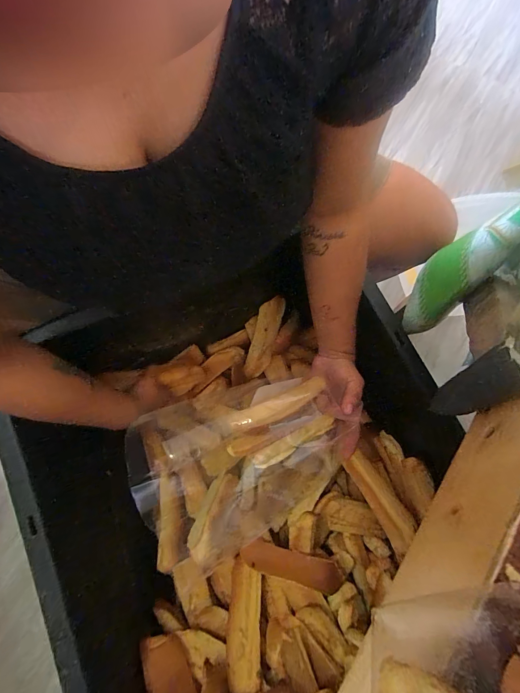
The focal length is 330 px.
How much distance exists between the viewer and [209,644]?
16.87 inches

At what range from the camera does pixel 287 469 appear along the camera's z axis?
22.50 inches

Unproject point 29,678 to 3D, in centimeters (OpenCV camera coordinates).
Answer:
(-42.5, 61.0, 62.9)

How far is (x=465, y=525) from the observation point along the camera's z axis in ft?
0.545

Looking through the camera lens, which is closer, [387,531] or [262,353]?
[387,531]

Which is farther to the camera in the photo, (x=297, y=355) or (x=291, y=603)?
(x=297, y=355)

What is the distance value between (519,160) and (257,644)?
1.219m

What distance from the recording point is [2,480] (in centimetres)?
72.8

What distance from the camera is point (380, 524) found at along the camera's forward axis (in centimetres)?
47.4

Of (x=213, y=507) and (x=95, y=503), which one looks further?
(x=213, y=507)

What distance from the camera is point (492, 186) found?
2.842ft

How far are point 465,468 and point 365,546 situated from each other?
372 millimetres

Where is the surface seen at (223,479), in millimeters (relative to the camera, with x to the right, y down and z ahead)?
(-61, 221, 554)

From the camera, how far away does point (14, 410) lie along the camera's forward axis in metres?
0.332

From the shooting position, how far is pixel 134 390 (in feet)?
1.579

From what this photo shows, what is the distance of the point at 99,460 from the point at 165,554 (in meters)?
0.170

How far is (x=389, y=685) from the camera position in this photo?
121mm

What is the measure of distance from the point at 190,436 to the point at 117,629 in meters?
0.272

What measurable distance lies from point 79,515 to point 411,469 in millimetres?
424

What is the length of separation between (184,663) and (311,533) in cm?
21.3

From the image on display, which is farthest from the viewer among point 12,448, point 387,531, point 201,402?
point 201,402

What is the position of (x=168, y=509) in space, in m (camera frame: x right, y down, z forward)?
(-0.147, 0.261, 0.537)

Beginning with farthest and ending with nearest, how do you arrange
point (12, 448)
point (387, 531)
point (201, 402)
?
point (201, 402)
point (387, 531)
point (12, 448)
